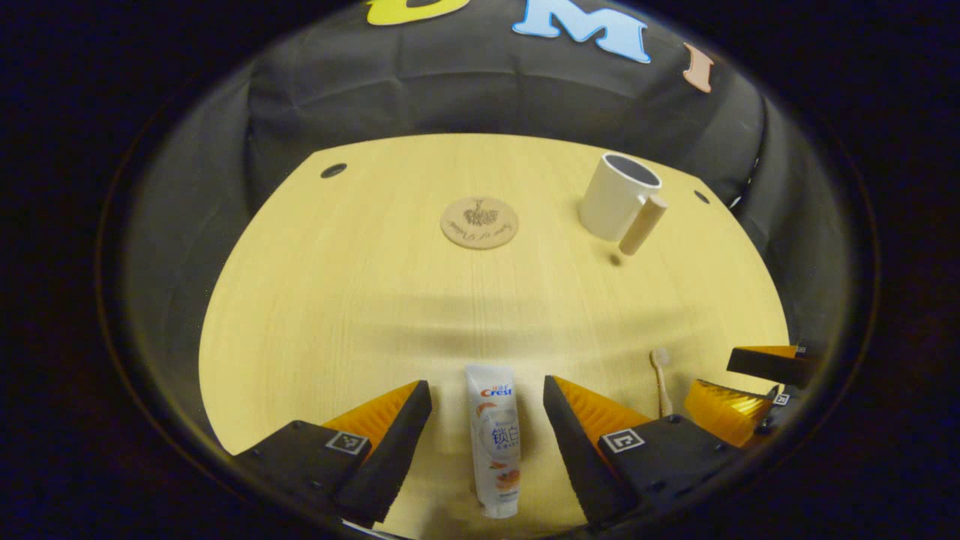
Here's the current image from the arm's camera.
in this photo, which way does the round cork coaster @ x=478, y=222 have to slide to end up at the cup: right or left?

Right.

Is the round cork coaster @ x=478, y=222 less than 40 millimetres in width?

No.

